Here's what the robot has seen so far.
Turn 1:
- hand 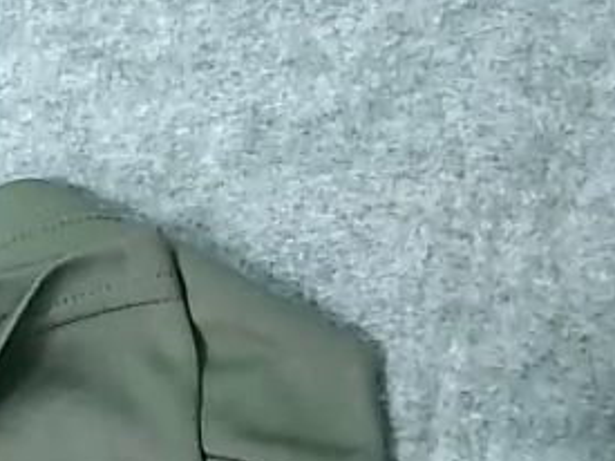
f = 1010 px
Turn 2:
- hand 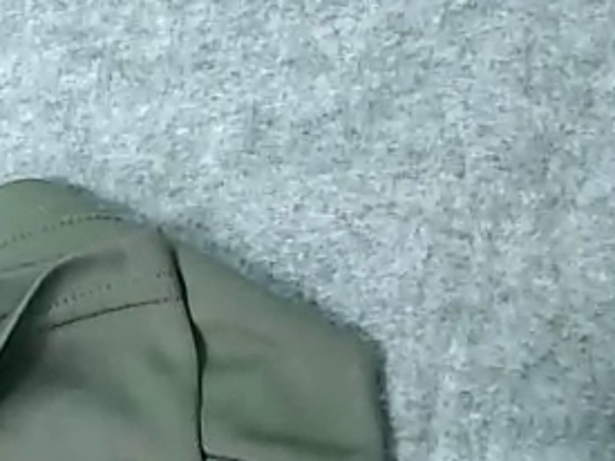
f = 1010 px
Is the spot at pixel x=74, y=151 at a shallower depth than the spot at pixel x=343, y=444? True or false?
False.

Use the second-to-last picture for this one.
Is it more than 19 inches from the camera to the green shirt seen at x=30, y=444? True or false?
False.

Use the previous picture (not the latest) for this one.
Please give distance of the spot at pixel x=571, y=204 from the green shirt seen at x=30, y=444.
The actual distance between the spot at pixel x=571, y=204 and the green shirt seen at x=30, y=444 is close to 5.5 inches.

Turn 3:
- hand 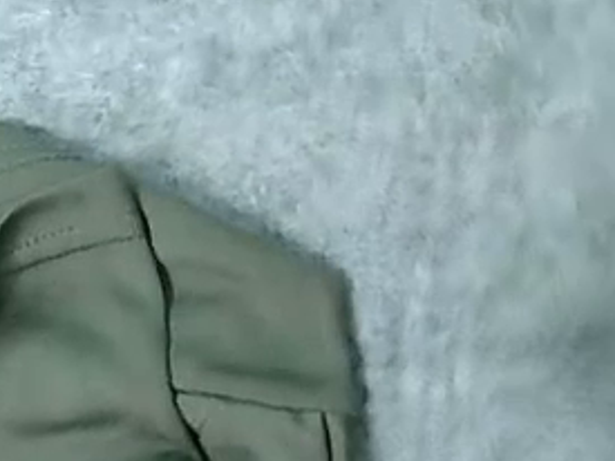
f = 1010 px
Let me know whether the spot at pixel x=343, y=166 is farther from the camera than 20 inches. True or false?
False.

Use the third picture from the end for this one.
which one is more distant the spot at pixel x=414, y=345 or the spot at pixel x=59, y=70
Of the spot at pixel x=414, y=345 and the spot at pixel x=59, y=70, the one farther from the camera is the spot at pixel x=59, y=70.

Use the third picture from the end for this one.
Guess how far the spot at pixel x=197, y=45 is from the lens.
The spot at pixel x=197, y=45 is at a depth of 10.8 inches.

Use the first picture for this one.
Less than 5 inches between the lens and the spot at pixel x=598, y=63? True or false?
False.

